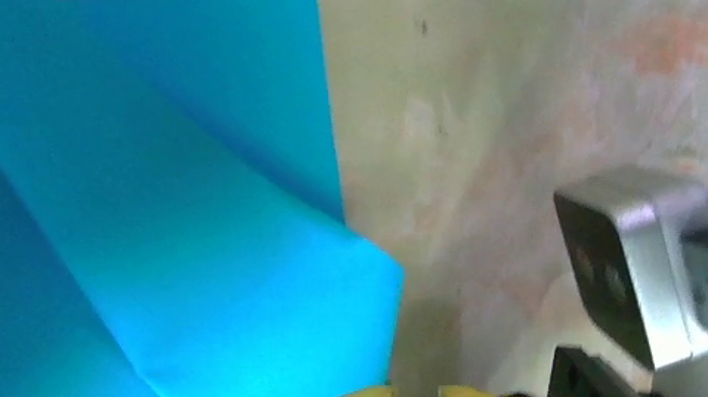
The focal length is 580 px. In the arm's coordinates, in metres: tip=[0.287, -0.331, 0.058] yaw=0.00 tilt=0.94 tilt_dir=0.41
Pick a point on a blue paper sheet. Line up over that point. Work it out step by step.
Blue paper sheet: pixel (158, 254)
Spot straight below the gripper: (269, 316)
Error right in the picture ≈ -0.021 m
Error up in the picture ≈ 0.018 m
Picture right, in the arm's axes = (cos(yaw), sin(yaw)) = (cos(0.00), sin(0.00)) = (1.000, 0.000)
Picture up, in the arm's axes = (-sin(yaw), cos(yaw)) = (0.000, 1.000)
Move = error right * picture right + error up * picture up = -0.021 * (1.000, 0.000) + 0.018 * (0.000, 1.000) = (-0.021, 0.018) m
New position = tip + move = (0.287, -0.331) + (-0.021, 0.018) = (0.266, -0.313) m
Length of the move = sqrt((-0.021)^2 + 0.018^2) = 0.028 m
Lined up already (within 0.02 m)? 0.028 >= 0.02, so no
